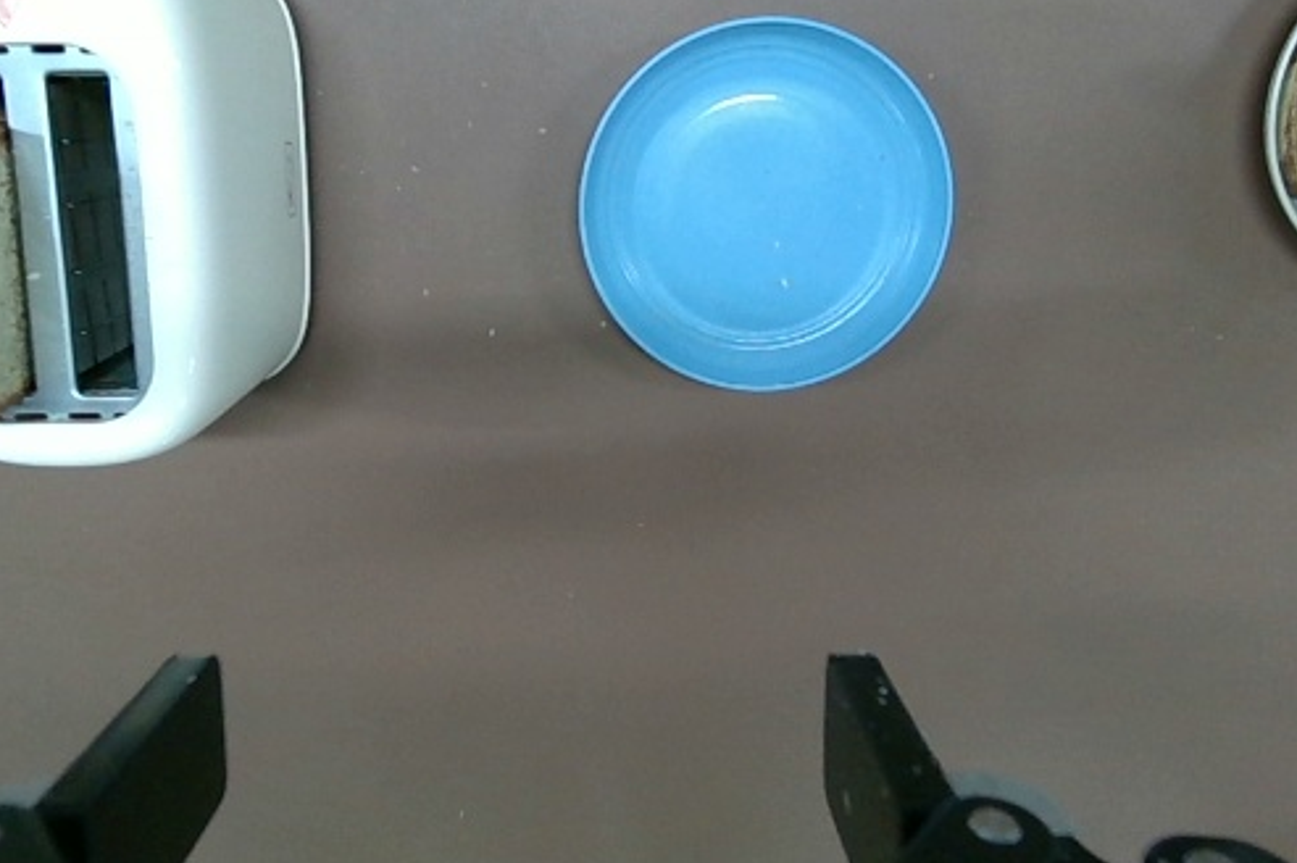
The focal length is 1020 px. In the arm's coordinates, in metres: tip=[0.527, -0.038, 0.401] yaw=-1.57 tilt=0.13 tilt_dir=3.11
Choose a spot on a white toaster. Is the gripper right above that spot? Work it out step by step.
White toaster: pixel (193, 177)
Spot straight below the gripper: (575, 243)
Error right in the picture ≈ -0.146 m
Error up in the picture ≈ 0.056 m
Picture right, in the arm's axes = (cos(yaw), sin(yaw)) = (cos(-1.57), sin(-1.57)) = (0.001, -1.000)
Picture up, in the arm's axes = (-sin(yaw), cos(yaw)) = (1.000, 0.001)
Move = error right × picture right + error up × picture up = -0.146 × (0.001, -1.000) + 0.056 × (1.000, 0.001) = (0.056, 0.146) m
Target = tip + move = (0.527, -0.038) + (0.056, 0.146) = (0.583, 0.108) m
Distance to move = √(0.056² + 0.146²) = 0.156 m
Lined up (within 0.02 m)? 0.156 ≥ 0.02, so no
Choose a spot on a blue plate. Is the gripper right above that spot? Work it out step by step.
Blue plate: pixel (766, 198)
Spot straight below the gripper: (575, 243)
Error right in the picture ≈ 0.105 m
Error up in the picture ≈ 0.023 m
Picture right, in the arm's axes = (cos(yaw), sin(yaw)) = (cos(-1.57), sin(-1.57)) = (0.001, -1.000)
Picture up, in the arm's axes = (-sin(yaw), cos(yaw)) = (1.000, 0.001)
Move = error right × picture right + error up × picture up = 0.105 × (0.001, -1.000) + 0.023 × (1.000, 0.001) = (0.023, -0.105) m
Target = tip + move = (0.527, -0.038) + (0.023, -0.105) = (0.550, -0.143) m
Distance to move = √(0.023² + (-0.105)²) = 0.107 m
Lined up (within 0.02 m)? 0.107 ≥ 0.02, so no
